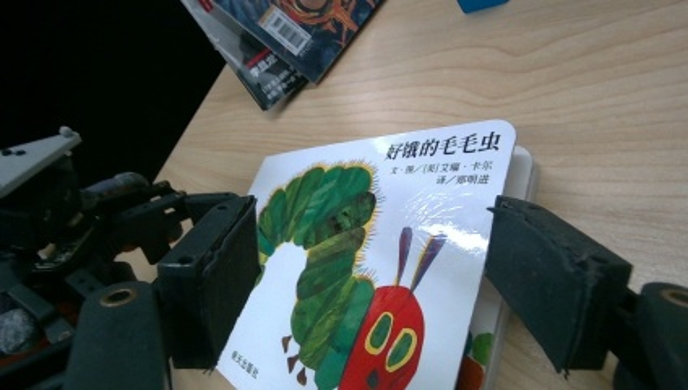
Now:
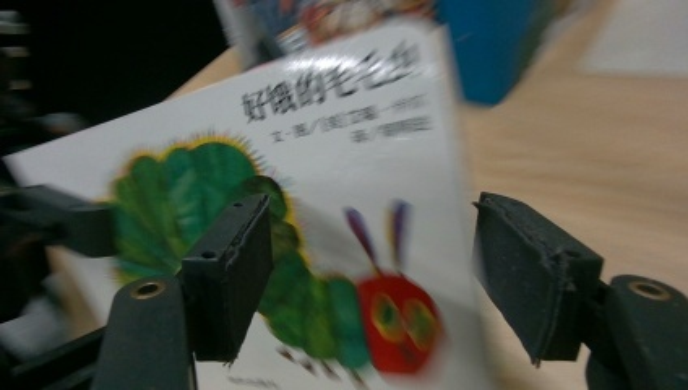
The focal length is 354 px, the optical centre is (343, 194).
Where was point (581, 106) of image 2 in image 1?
out of view
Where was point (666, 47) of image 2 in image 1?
out of view
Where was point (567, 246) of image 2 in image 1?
on the gripper
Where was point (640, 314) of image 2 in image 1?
on the gripper
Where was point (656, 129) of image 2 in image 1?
out of view
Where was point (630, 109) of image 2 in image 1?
out of view
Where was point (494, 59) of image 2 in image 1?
out of view
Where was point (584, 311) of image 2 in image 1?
on the gripper
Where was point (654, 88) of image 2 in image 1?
out of view
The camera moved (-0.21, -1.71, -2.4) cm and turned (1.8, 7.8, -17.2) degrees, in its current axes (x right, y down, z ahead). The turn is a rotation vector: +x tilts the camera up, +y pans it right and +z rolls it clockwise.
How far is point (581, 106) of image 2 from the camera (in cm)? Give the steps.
Match in image 1: out of view, so can't triangulate
Depth by eye ≈ 19.7 cm
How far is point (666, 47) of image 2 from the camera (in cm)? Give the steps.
Match in image 1: out of view, so can't triangulate
Depth by eye ≈ 19.8 cm
